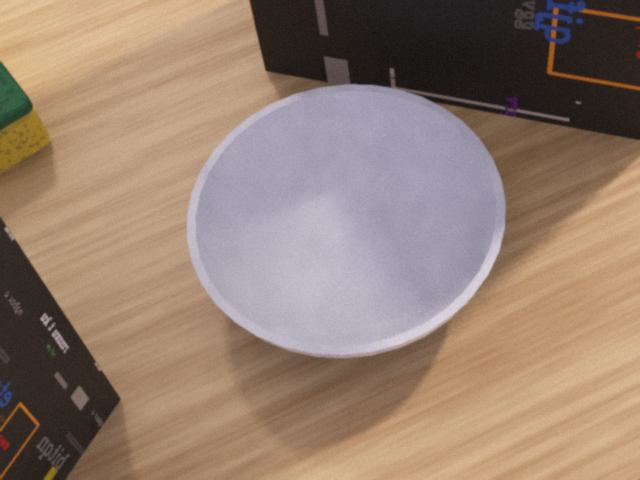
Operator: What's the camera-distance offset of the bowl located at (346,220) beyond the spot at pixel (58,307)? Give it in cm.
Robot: 8.1 centimetres
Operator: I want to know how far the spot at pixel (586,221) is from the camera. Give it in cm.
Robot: 39.4 centimetres
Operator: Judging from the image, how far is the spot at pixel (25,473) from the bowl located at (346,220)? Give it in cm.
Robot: 14.1 centimetres
